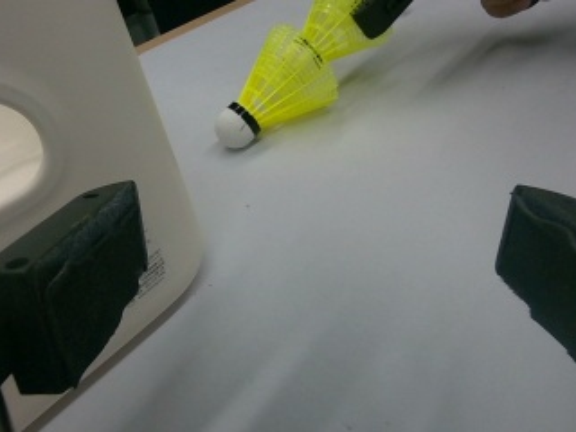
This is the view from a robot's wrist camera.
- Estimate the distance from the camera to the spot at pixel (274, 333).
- 15.8 cm.
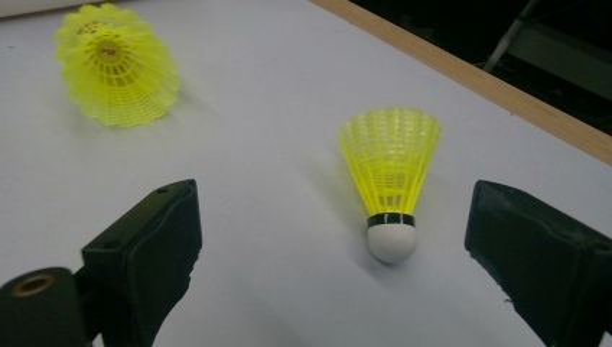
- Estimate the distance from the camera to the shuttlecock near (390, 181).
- 17.5 cm.
